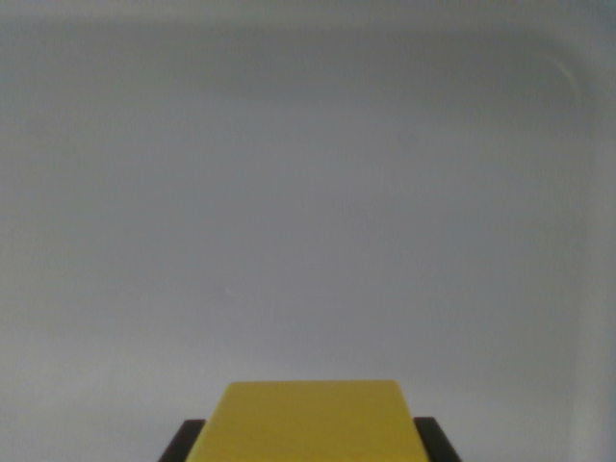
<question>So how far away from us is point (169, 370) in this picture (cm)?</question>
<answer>40.4 centimetres</answer>
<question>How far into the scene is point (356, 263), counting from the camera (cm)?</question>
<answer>39.5 centimetres</answer>
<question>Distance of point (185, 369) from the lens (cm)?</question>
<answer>40.4 centimetres</answer>
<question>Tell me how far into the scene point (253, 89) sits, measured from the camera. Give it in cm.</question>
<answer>38.5 centimetres</answer>
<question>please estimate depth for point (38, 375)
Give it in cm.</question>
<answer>40.6 centimetres</answer>
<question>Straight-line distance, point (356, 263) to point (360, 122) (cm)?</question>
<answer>9.3 centimetres</answer>
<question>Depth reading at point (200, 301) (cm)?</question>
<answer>39.9 centimetres</answer>
